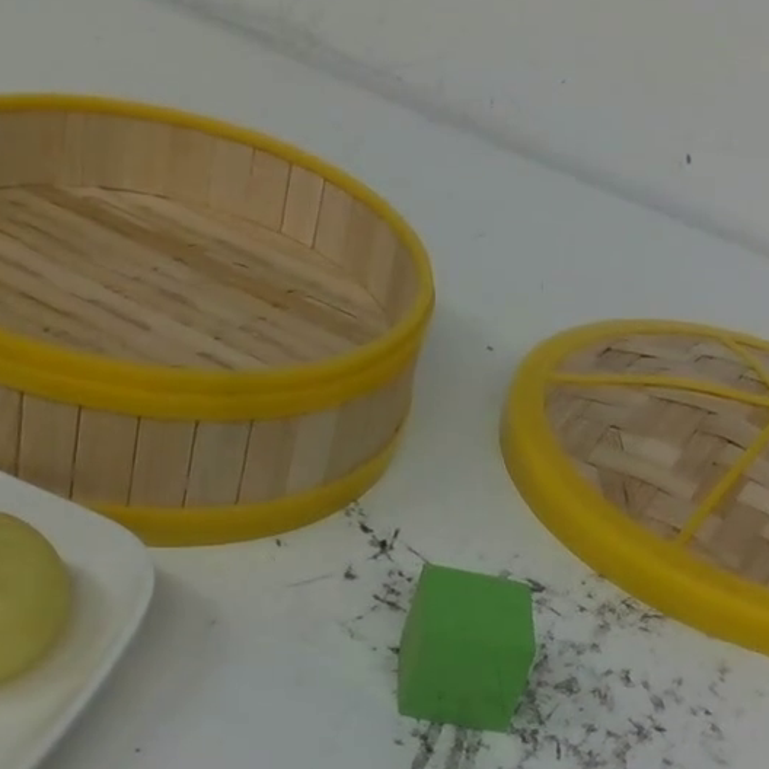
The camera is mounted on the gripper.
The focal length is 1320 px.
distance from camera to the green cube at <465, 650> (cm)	39
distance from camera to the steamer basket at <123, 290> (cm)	52
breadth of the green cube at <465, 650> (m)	0.04
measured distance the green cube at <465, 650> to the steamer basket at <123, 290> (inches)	9
